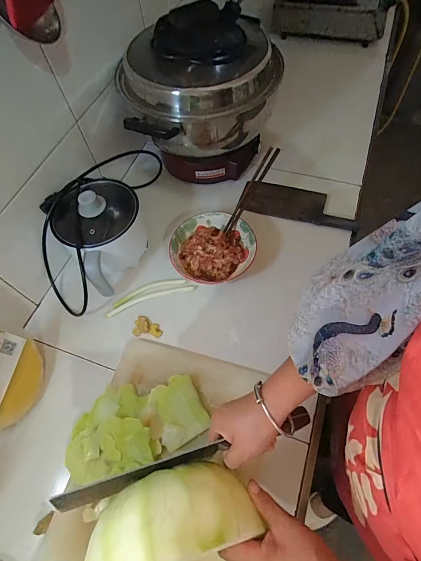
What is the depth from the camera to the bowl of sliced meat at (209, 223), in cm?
67.5
